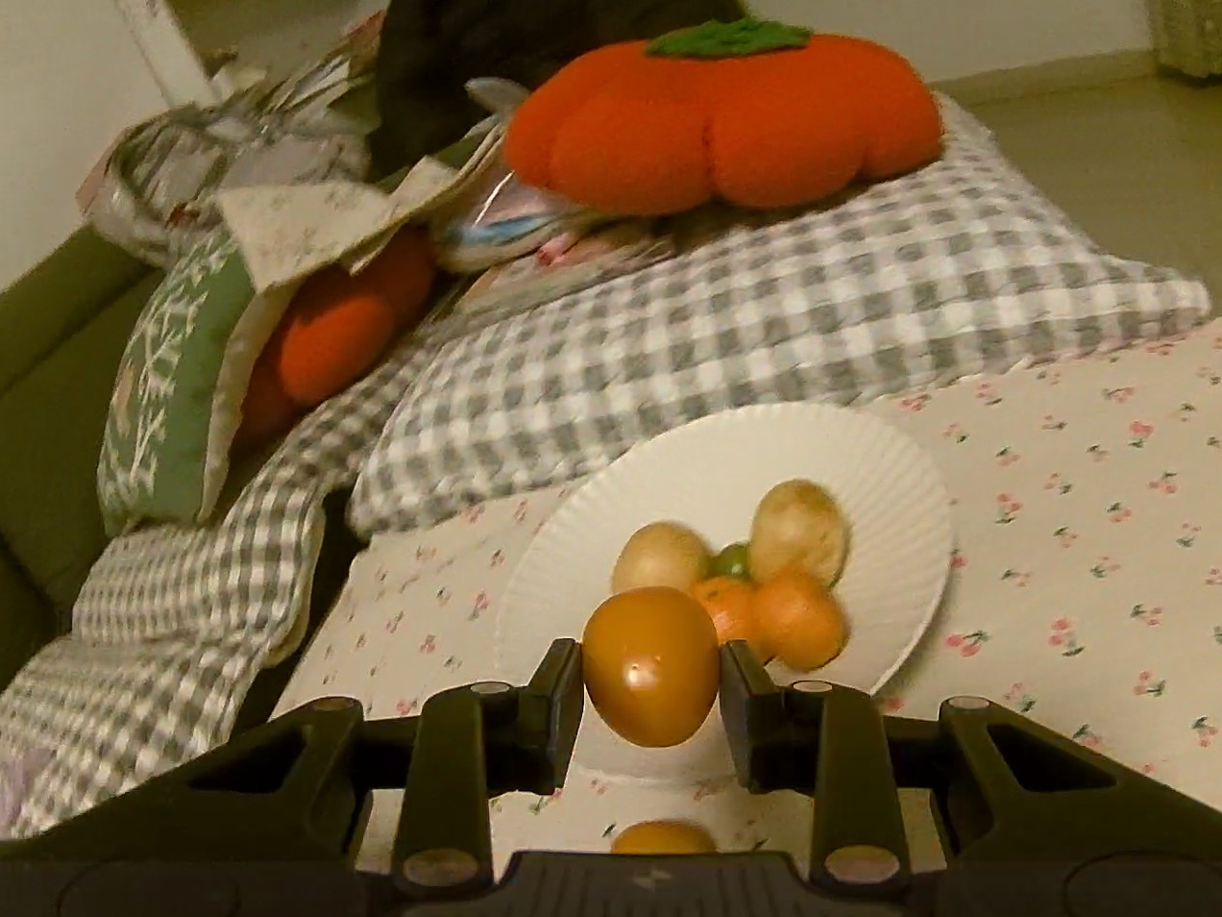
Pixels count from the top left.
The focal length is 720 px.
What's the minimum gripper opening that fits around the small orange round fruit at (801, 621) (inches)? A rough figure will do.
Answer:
Around 1 in, I'd say.
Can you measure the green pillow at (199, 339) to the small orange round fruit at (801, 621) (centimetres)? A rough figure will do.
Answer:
It comes to 57 cm.
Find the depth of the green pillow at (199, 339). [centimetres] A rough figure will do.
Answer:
Approximately 53 cm.
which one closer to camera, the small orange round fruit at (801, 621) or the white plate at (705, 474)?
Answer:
The small orange round fruit, it seems.
